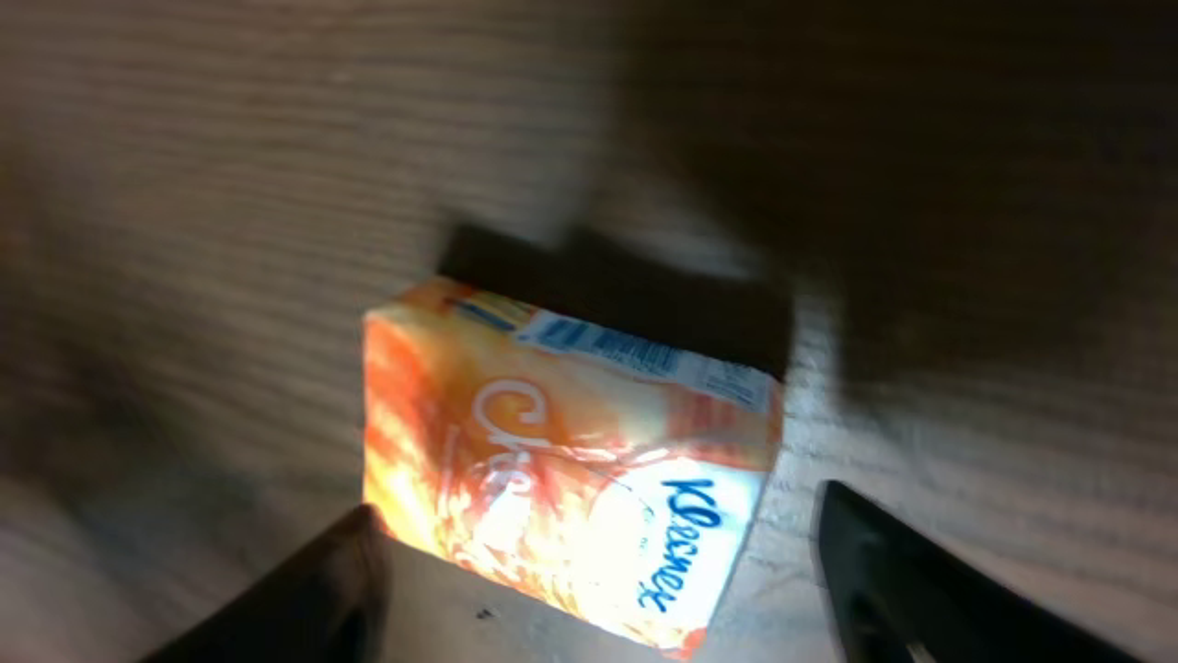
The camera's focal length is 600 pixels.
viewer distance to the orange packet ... 97 mm
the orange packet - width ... 71 mm
